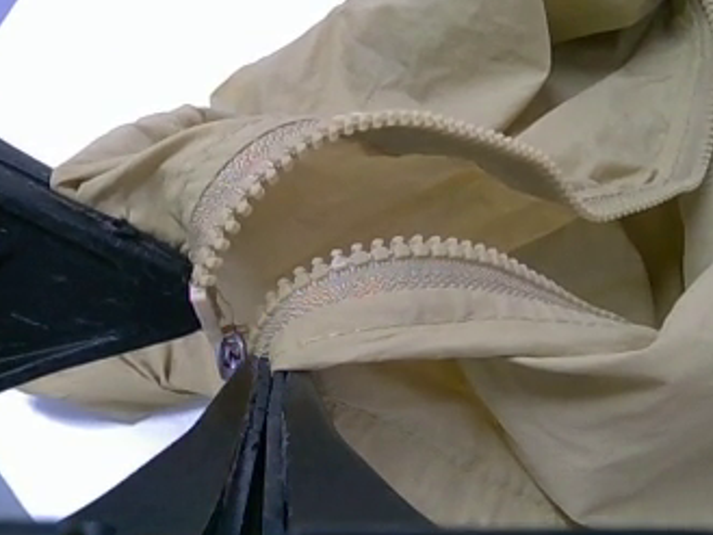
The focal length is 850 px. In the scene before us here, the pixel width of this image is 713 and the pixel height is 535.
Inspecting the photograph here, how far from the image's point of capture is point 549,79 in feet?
1.04

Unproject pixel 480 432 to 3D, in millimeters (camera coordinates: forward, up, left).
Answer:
(201, -39, -29)

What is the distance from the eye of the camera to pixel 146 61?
534 millimetres

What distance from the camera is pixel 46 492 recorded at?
421mm

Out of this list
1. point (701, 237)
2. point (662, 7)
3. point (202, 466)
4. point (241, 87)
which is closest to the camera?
point (202, 466)

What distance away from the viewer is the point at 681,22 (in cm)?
32.3

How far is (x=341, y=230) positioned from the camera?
169 mm

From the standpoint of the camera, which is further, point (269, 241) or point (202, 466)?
point (269, 241)

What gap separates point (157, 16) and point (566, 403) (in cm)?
44.3

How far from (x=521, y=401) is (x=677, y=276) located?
122 millimetres

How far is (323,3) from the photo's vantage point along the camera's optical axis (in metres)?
0.46

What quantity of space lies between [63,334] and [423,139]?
77 millimetres

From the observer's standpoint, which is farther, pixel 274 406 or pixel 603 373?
pixel 603 373

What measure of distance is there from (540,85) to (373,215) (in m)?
0.15

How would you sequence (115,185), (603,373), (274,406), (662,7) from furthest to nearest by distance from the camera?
(662,7)
(603,373)
(115,185)
(274,406)

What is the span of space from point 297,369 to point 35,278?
0.158ft

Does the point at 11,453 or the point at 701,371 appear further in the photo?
the point at 11,453

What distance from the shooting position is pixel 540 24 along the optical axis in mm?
295

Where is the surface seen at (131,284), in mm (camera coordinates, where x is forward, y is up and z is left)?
(147, -3, 40)

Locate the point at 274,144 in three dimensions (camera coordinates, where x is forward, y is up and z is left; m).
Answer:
(0.154, 0.022, 0.015)

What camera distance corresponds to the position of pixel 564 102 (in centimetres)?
31.5

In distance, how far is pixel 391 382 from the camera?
0.596 ft

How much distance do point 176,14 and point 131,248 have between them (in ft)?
1.41
